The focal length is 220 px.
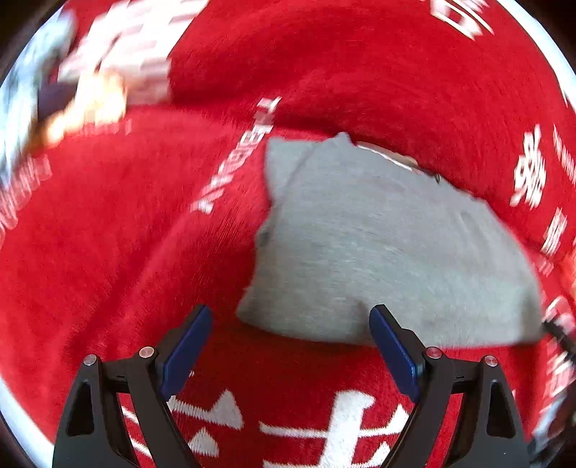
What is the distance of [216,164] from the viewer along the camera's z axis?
0.26m

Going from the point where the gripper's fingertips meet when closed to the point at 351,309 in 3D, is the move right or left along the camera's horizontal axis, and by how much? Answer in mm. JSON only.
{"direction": "right", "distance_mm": 38}

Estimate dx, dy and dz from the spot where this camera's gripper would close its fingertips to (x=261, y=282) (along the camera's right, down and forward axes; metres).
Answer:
(-0.017, -0.012, 0.006)

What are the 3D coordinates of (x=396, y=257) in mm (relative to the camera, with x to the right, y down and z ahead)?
(79, 9, 151)

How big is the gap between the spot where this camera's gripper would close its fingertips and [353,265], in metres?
0.05

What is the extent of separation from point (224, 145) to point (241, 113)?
0.08 m

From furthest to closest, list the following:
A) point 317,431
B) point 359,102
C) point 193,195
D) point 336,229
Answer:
point 359,102 → point 193,195 → point 336,229 → point 317,431

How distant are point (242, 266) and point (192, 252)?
0.149 ft

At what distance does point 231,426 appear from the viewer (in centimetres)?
9.2

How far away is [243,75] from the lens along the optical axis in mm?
257

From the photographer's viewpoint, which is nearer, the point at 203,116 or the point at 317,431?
the point at 317,431

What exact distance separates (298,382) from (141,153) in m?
0.30

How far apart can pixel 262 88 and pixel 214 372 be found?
1.180 feet

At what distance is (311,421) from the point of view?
0.325 ft

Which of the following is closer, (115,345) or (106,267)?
(115,345)

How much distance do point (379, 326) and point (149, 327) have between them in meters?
0.14

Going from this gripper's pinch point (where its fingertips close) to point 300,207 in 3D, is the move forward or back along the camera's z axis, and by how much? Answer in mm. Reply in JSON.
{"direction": "forward", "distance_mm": 32}

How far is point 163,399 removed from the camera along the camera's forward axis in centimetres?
5.2

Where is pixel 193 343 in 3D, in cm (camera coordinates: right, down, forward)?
(-4.5, 4.5, 9.0)

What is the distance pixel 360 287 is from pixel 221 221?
0.424ft

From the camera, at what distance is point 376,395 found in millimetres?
109

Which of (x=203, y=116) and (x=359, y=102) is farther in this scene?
(x=203, y=116)

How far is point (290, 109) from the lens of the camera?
0.30 metres

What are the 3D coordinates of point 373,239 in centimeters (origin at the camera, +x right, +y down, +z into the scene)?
(6.2, -0.5, 15.5)

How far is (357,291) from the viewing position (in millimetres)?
134

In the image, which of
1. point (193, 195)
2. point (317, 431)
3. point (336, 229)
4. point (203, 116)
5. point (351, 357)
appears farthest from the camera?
point (203, 116)

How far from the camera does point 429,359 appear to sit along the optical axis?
64 millimetres
